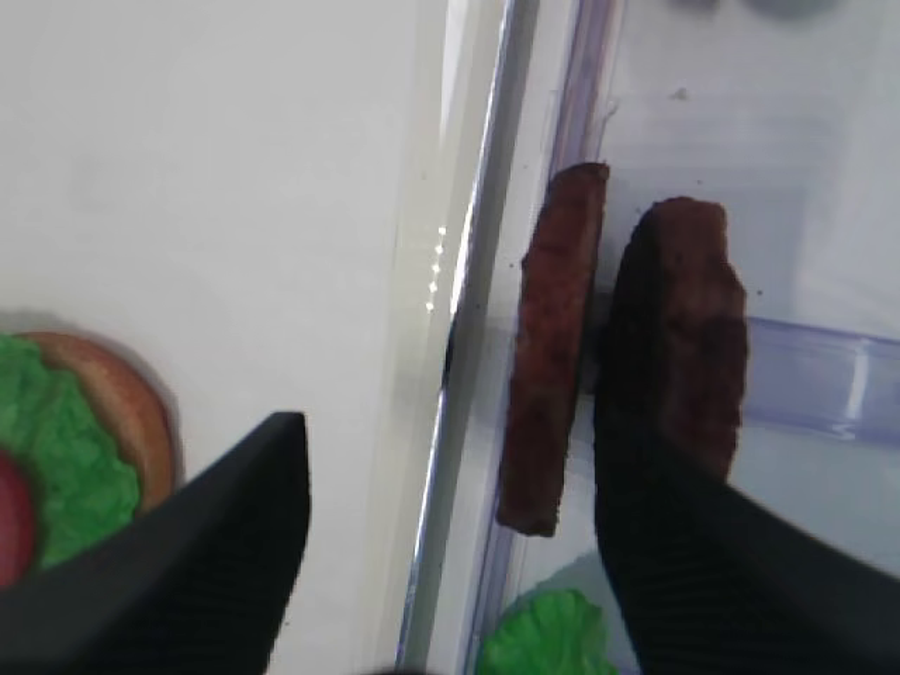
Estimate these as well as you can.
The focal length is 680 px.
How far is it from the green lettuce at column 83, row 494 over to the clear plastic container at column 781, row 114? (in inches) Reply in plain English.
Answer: Close to 9.9 in.
